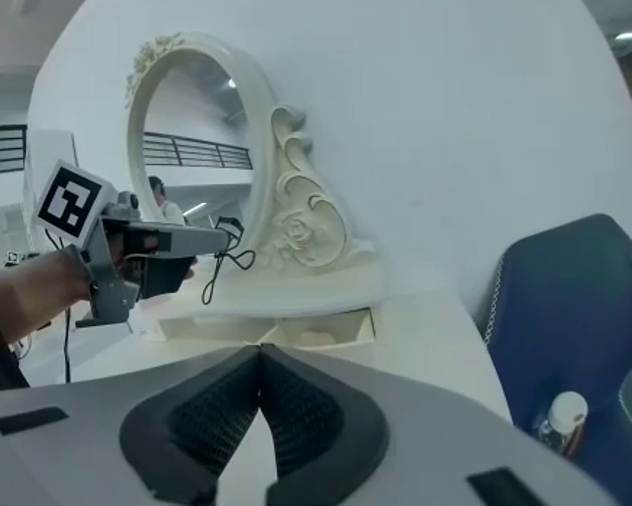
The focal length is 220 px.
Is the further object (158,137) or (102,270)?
(158,137)

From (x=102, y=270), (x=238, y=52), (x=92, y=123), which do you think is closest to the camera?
(x=102, y=270)

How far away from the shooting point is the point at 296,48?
13.59 inches

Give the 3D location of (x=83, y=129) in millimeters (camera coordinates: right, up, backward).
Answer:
(-1146, 637, -617)

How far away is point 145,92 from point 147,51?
127mm

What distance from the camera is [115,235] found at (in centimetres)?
14.8

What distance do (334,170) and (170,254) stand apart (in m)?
0.323

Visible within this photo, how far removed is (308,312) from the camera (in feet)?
0.984

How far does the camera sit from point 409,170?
36.8cm

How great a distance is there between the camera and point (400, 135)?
0.356m

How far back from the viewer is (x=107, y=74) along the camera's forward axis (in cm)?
48.0

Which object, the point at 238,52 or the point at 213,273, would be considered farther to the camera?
the point at 213,273

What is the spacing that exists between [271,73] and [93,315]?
51.7 cm

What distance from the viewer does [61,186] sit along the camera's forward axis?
0.105 m

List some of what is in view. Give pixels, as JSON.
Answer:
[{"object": "open drawer", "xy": [273, 326]}]

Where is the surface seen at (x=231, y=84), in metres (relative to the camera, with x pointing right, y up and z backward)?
(-0.172, 0.380, -0.388)

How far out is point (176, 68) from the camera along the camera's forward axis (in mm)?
408

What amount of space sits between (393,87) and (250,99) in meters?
0.265
